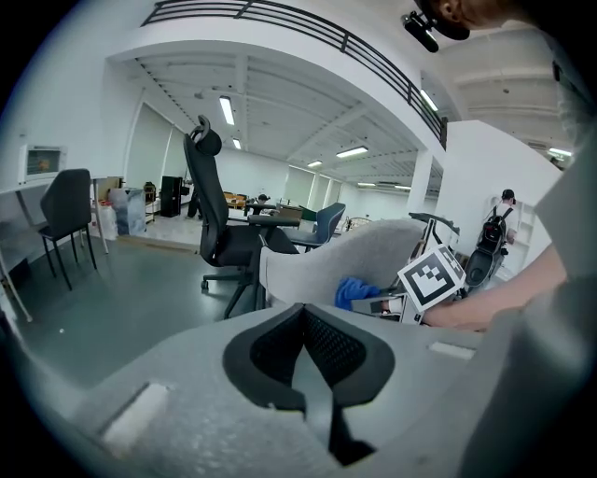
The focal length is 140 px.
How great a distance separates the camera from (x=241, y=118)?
9.262ft

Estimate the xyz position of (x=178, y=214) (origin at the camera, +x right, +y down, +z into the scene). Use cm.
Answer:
(-344.4, -61.4, 325.7)

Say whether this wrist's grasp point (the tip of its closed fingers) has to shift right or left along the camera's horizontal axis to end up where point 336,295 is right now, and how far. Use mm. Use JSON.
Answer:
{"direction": "right", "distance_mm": 66}

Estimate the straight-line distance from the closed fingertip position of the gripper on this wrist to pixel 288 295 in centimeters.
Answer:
23.7

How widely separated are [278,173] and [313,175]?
144.1cm

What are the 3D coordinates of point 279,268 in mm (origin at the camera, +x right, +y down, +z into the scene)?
(-49, 78, 330)

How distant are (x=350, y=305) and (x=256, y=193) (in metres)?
5.697

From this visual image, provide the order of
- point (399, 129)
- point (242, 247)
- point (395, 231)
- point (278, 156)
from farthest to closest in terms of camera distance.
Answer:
point (278, 156) → point (399, 129) → point (242, 247) → point (395, 231)

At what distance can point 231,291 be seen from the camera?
1.015 meters

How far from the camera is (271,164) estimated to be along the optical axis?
512.1cm

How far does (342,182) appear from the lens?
5490 mm

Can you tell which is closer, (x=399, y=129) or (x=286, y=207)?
(x=399, y=129)

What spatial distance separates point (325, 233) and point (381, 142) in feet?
10.247

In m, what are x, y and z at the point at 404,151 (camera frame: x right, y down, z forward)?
(2.551, -2.062, 2.680)

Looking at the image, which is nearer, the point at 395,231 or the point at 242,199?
the point at 395,231

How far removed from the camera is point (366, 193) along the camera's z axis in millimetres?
5259

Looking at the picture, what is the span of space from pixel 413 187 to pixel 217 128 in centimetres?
567.4

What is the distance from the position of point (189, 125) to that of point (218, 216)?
4905 mm

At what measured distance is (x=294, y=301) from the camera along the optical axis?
32.3 centimetres

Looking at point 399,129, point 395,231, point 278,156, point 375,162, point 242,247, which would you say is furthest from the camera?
point 278,156

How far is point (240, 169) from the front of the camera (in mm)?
4906

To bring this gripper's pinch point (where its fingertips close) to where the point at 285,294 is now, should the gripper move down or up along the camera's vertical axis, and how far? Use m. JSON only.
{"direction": "down", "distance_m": 0.091}

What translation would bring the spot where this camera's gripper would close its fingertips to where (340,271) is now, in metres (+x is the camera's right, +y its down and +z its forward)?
(0.070, 0.016, 0.155)

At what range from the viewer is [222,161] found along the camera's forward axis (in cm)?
464.8

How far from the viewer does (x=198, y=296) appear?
0.852 meters

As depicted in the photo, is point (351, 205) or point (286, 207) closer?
point (286, 207)

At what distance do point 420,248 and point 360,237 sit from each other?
202.0cm
